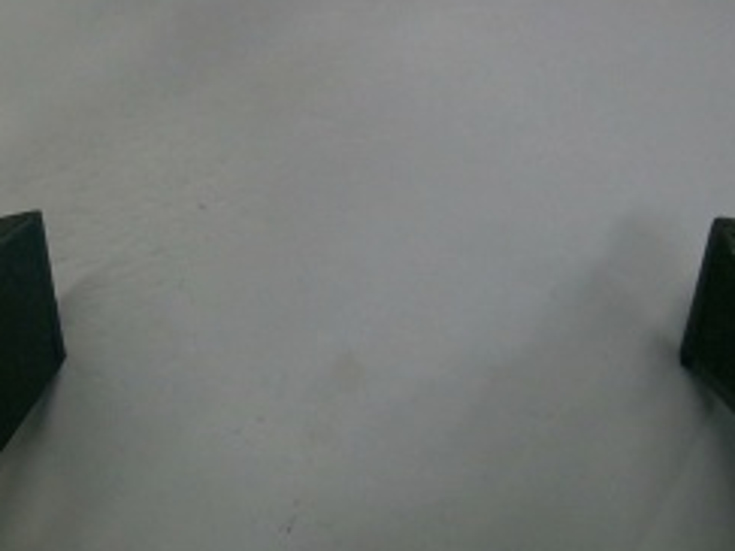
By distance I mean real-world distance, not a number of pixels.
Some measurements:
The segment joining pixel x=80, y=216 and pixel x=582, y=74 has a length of 9.2 cm.
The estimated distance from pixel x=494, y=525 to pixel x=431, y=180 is 5.4 cm.
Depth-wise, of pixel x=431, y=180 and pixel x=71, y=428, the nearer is pixel x=71, y=428.
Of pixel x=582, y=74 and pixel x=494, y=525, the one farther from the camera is pixel x=582, y=74.
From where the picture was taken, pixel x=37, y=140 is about 10.8 cm away.
